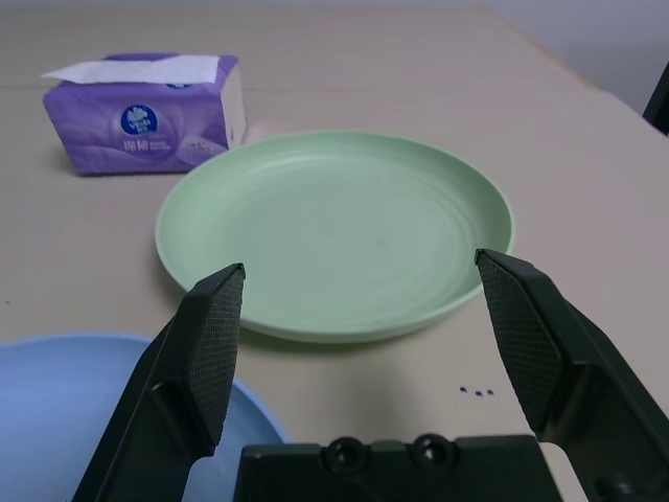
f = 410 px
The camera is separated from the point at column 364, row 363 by 20.2 cm.
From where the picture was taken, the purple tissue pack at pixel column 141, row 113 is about 28.9 cm away.
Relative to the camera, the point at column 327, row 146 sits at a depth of 32.0 cm.
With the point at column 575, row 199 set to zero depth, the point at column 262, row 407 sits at -14.7 cm.
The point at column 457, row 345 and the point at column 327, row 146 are 18.2 cm apart.
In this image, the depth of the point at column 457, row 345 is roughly 21.0 cm.
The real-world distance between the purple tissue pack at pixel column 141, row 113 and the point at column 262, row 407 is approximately 23.3 cm.
